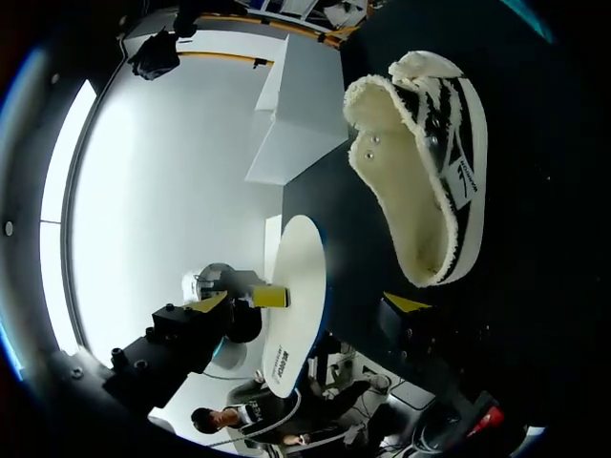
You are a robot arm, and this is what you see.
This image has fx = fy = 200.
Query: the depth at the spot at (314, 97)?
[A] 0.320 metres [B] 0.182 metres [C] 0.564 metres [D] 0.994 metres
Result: A
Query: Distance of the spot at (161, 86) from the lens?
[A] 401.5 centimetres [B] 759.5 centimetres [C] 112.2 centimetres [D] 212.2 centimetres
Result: C
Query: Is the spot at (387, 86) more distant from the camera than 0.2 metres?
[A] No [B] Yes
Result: A
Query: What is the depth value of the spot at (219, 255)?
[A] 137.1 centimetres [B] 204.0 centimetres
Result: A
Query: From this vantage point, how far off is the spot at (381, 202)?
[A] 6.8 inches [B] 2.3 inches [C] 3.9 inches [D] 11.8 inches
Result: A
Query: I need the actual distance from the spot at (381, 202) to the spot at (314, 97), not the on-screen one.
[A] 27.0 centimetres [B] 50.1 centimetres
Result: A
